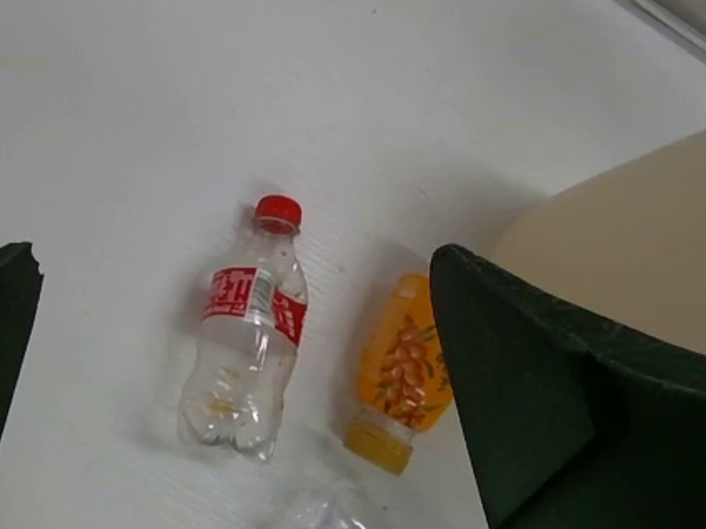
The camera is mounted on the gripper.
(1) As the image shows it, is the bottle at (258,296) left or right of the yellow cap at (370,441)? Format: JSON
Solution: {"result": "left"}
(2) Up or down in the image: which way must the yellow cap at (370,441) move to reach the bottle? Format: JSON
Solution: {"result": "up"}
